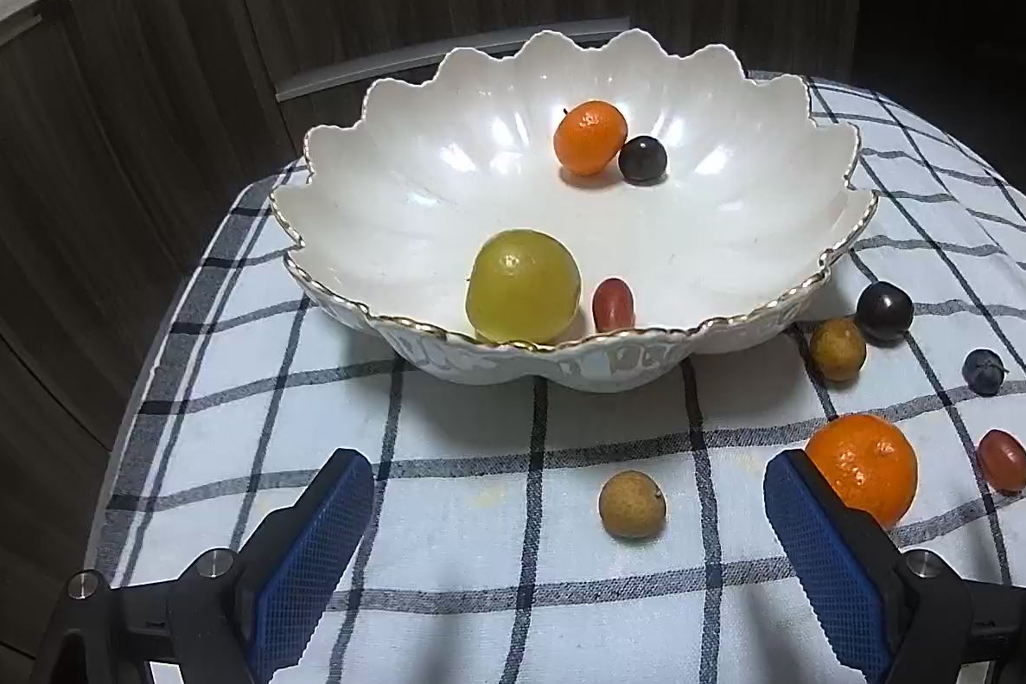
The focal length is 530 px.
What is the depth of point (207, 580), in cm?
6.0
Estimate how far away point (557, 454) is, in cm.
19.7
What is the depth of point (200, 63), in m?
0.649
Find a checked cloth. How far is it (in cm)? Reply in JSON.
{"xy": [514, 674], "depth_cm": 13.8}
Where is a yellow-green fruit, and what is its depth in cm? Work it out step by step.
Location: (524, 280)
Opposite edges: (469, 284), (580, 287)
Size in pixels = √((580 - 469)² + (287 - 284)²) = 111 px
True size ≈ 4.3 cm
Depth = focal length × true size / size in pixels = 530 × 4.3 / 111 = 20.5 cm
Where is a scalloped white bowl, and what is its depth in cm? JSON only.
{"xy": [721, 249], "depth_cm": 26.1}
